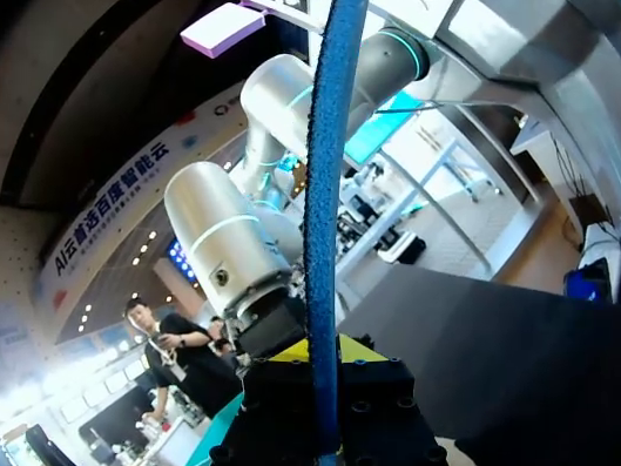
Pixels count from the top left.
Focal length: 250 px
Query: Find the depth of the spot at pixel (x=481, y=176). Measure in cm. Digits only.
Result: 258.5
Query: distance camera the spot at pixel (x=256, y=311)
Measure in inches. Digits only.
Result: 9.1
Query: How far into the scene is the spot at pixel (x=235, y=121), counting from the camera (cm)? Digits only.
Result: 552.6
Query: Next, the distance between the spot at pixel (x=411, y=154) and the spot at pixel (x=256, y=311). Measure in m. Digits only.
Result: 4.203
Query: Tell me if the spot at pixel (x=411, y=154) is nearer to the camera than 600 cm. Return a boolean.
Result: true
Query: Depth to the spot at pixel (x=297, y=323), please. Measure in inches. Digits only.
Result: 8.4
